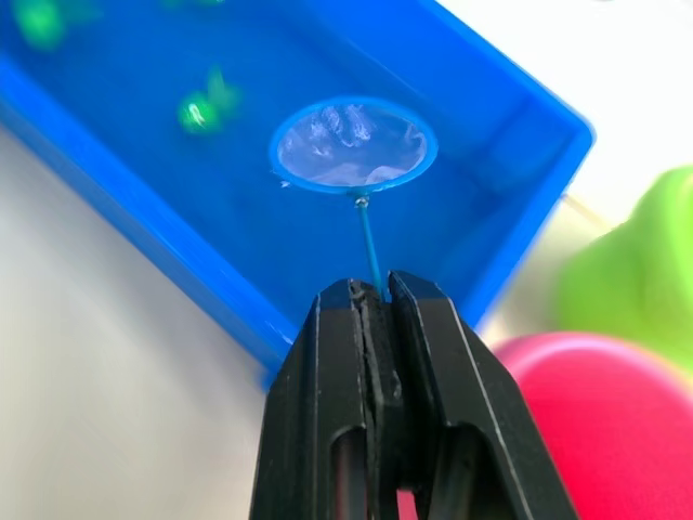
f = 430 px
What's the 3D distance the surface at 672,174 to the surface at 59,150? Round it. It's about 10in.
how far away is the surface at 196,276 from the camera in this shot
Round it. The depth is 5in.
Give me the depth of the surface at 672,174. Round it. It's 7in away.
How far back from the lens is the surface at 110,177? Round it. Close to 5in.
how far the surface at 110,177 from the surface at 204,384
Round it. The distance is about 4in.
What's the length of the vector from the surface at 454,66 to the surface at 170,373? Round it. They're about 8in apart.
